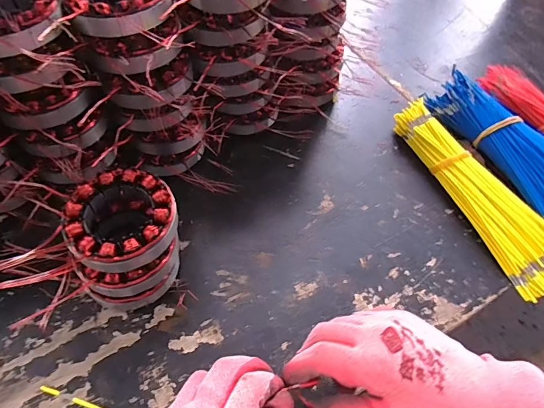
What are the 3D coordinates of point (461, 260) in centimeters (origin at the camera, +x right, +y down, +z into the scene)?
(18.8, 5.7, 39.8)

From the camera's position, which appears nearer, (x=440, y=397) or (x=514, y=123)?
(x=440, y=397)

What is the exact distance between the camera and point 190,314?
34.5cm

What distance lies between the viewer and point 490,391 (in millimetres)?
239

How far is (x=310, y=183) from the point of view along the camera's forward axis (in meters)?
0.44

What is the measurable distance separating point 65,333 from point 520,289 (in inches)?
16.71

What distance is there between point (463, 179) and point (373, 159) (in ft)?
0.32

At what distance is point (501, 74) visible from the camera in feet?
1.73

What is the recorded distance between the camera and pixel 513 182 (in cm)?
44.4

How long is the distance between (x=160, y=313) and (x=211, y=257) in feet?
0.23

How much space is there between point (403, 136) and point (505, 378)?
29.2cm

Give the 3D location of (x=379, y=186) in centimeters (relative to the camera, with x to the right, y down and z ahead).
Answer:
(12.1, -2.0, 44.4)

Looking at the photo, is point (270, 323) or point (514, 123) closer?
point (270, 323)

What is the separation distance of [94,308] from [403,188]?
34.7 centimetres

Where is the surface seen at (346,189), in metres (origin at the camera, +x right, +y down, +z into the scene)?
(0.083, -0.016, 0.439)

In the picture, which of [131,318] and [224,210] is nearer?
[131,318]

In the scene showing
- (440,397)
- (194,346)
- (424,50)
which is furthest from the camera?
(424,50)

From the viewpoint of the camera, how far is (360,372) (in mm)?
243

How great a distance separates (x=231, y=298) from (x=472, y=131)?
0.34 meters

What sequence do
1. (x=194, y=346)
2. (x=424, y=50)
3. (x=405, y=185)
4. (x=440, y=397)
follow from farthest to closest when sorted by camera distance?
1. (x=424, y=50)
2. (x=405, y=185)
3. (x=194, y=346)
4. (x=440, y=397)

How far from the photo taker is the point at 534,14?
658 mm

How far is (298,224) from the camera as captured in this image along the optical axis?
41.0 centimetres

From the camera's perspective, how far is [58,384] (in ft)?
1.00
